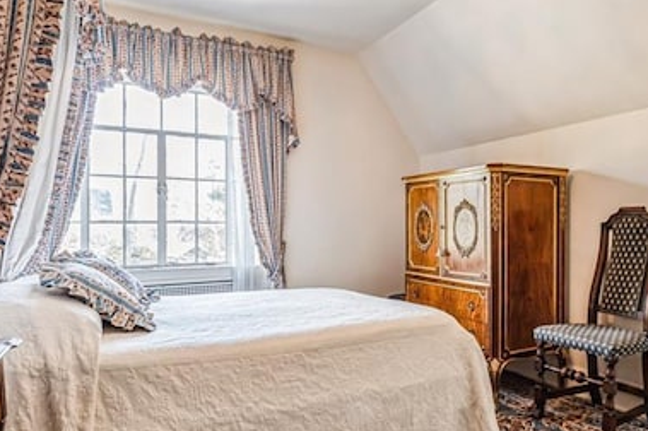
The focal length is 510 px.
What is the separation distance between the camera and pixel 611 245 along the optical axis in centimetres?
304

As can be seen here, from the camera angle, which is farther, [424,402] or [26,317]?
[424,402]

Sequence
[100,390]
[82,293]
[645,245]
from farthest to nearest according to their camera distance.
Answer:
[645,245] → [82,293] → [100,390]

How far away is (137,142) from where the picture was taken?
4.07 metres

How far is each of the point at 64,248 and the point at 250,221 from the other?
1.25m

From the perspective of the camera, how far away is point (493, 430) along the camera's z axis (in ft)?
7.67

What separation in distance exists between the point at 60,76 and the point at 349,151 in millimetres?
2300

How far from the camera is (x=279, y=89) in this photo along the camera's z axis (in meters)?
4.26

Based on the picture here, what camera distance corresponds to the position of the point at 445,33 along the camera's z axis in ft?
12.1

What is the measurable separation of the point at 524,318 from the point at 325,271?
1843 millimetres

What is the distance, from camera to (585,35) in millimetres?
2885

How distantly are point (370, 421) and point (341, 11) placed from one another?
2839 mm

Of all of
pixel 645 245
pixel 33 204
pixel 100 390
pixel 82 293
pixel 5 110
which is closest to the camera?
pixel 5 110

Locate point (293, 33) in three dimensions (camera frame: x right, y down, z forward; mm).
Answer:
(-210, -1427, 4221)

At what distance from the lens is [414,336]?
7.65ft

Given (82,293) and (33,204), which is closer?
(82,293)

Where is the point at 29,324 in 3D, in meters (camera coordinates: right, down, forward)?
(-0.97, 0.37, 1.85)

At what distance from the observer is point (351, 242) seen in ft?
15.0

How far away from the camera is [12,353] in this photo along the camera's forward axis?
177 centimetres

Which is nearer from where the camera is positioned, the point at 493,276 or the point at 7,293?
the point at 7,293

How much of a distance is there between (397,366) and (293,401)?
505 mm

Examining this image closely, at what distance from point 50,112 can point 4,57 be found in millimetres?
2007

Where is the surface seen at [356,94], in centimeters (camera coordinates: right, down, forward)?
(32, -107, 468)
